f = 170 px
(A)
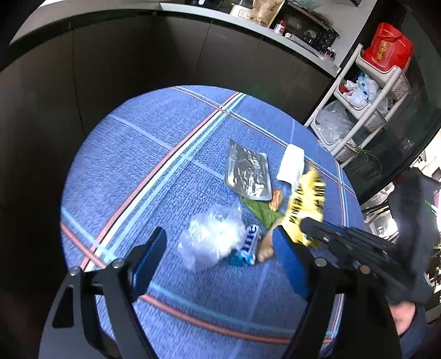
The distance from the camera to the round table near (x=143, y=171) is 19.0 centimeters.
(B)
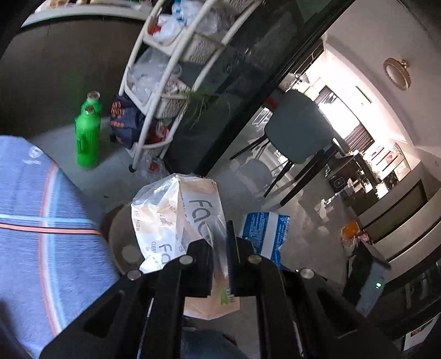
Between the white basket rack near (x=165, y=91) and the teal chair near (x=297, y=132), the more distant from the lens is the teal chair.
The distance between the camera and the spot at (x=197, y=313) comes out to 8.6 centimeters.
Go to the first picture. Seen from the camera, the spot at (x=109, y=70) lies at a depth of 40.3 centimeters.
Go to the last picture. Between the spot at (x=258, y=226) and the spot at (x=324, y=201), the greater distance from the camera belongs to the spot at (x=324, y=201).
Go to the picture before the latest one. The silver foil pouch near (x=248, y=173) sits 22.6 centimeters from the camera.
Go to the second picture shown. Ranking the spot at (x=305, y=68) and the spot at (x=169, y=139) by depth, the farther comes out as the spot at (x=305, y=68).
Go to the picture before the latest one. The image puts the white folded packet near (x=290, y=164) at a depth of 27.0 centimeters.
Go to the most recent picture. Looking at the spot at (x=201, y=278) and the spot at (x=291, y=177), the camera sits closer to the spot at (x=201, y=278).
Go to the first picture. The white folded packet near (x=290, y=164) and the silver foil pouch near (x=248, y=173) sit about 9.5 centimeters from each other.
